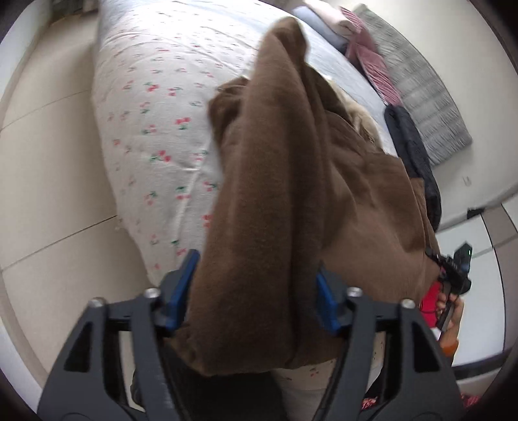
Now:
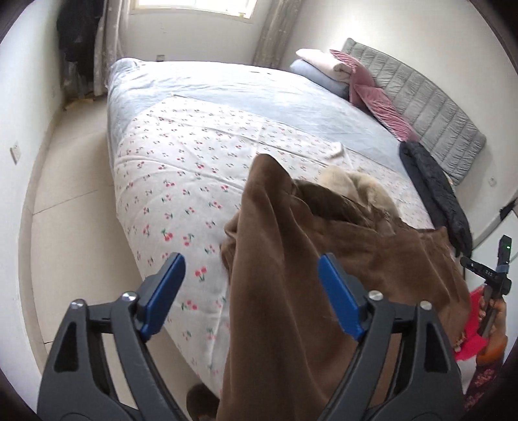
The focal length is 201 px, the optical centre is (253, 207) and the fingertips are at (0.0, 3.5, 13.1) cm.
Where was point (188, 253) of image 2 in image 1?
[172, 102]
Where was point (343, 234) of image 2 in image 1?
[337, 125]
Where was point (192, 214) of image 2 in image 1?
[182, 73]
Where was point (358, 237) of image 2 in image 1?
[350, 135]
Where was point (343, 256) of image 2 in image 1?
[335, 144]
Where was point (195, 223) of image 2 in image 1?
[184, 80]
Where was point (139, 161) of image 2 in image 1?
[132, 35]
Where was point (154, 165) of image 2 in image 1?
[149, 37]
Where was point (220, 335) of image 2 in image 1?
[196, 195]
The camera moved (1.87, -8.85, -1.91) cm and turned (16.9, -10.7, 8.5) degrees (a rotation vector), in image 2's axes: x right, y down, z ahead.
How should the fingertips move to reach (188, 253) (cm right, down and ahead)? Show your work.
Same point in image 1: (172, 102)
Lens distortion: too large to triangulate
Estimated depth ≈ 21.5 cm
Right of the camera ≈ -7.3 cm
Down from the camera ≈ 5.2 cm
From the fingertips = (right, down, depth) - fingertips = (-7.3, 5.2, 21.5) - (0.0, 3.5, 13.1) = (-7.3, 1.7, 8.4) cm
Would closing now pinch that exact spot? no
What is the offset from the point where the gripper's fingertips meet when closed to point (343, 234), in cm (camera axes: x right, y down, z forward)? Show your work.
Same point in image 1: (337, 125)
Lens distortion: too large to triangulate
Estimated depth ≈ 25.4 cm
Right of the camera ≈ 12.3 cm
Down from the camera ≈ 3.7 cm
From the fingertips = (right, down, depth) - fingertips = (12.3, 3.7, 25.4) - (0.0, 3.5, 13.1) = (12.3, 0.2, 12.3) cm
Would closing now pinch that exact spot? no
